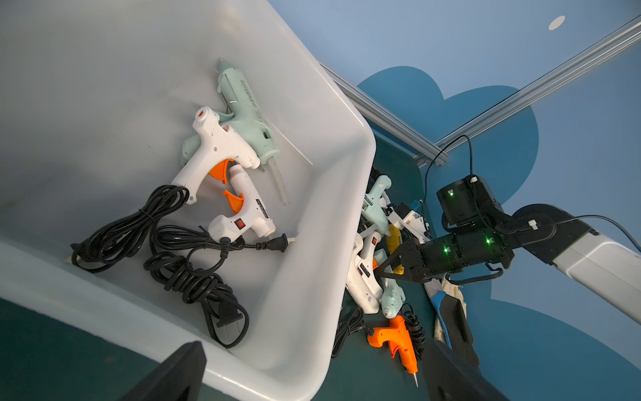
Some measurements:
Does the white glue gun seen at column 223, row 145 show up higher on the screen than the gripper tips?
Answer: yep
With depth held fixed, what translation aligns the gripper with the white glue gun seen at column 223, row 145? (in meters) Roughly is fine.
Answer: left 0.11 meters, then up 0.04 meters
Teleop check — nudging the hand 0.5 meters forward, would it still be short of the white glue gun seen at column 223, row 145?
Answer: nope
